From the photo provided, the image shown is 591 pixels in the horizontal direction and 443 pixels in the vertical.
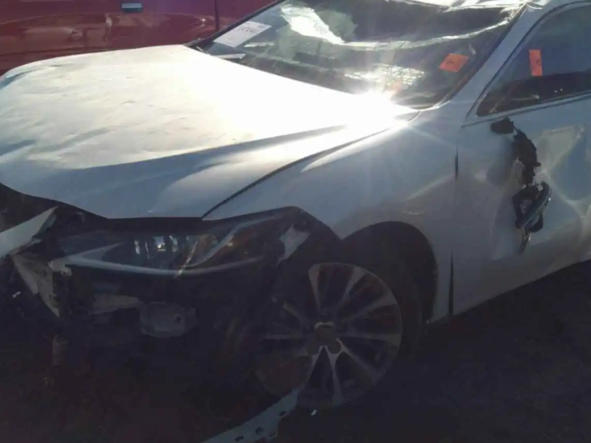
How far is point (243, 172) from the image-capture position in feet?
8.76

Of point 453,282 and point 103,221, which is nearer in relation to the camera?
point 103,221

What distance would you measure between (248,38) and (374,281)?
198 cm

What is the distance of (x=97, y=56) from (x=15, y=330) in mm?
1686

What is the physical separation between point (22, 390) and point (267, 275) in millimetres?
1191

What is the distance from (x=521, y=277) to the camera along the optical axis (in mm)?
3661

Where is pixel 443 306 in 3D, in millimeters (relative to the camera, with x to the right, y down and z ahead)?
(618, 354, 3299)

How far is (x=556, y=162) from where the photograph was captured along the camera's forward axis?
12.0ft

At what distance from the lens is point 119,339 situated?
269 cm

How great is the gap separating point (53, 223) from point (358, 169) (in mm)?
1102

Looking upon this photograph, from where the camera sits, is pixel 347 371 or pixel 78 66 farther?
pixel 78 66

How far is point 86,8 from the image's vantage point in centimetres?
595

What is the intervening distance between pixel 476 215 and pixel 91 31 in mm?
3859

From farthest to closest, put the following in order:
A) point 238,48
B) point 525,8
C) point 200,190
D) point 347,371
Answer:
1. point 238,48
2. point 525,8
3. point 347,371
4. point 200,190

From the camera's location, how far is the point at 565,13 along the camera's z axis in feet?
12.6

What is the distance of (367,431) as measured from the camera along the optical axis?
307 centimetres

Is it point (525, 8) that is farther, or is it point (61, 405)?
point (525, 8)

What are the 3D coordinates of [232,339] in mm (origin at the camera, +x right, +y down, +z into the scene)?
(-213, 397, 2685)

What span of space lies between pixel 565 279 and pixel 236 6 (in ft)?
12.2

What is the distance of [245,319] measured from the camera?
269 cm

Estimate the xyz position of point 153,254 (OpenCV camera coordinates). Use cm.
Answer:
(-47, 11, 260)

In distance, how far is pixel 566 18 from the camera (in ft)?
12.7

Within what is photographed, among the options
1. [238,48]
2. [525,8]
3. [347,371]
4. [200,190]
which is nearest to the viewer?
[200,190]
